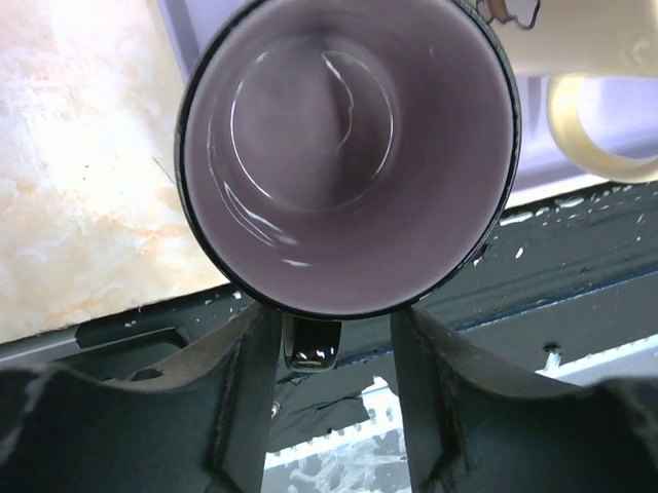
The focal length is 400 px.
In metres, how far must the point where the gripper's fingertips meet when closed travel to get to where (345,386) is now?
0.11

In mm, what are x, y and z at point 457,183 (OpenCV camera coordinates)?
(38, -20, 124)

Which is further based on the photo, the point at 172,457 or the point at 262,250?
the point at 262,250

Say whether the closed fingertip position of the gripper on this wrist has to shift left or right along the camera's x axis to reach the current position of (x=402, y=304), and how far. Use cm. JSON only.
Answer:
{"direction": "right", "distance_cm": 1.9}

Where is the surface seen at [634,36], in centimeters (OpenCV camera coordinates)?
(7.6, -5.4, 10.1)

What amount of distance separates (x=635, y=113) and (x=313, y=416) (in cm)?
24.4

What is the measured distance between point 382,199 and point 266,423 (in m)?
0.08

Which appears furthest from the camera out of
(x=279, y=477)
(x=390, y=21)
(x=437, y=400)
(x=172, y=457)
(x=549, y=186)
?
(x=279, y=477)

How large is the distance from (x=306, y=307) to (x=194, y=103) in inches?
2.42

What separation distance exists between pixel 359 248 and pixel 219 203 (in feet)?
0.16

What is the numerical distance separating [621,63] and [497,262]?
0.425ft

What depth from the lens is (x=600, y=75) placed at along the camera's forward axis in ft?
0.43

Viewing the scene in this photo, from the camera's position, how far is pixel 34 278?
18.4 cm

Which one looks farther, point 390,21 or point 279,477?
point 279,477

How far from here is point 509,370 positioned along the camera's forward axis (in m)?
0.08

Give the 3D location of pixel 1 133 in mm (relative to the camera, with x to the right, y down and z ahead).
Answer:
(-133, -46, 158)

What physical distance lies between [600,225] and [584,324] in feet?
0.22

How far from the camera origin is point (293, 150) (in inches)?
5.55

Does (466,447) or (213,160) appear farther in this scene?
(213,160)

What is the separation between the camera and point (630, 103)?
20.3cm

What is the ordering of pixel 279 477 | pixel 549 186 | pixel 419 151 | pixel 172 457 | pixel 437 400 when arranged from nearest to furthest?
pixel 172 457
pixel 437 400
pixel 419 151
pixel 549 186
pixel 279 477

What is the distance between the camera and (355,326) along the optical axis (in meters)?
0.23

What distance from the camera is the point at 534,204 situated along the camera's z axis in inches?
8.63

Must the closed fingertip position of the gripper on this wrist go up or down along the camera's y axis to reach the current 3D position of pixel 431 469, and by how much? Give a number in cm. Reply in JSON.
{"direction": "down", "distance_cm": 2.9}

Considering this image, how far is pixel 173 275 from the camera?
0.20m

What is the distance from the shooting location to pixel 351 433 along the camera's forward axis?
0.835ft

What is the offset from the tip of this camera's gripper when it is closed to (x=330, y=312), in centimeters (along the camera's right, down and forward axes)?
(-0.2, 0.0, -3.2)
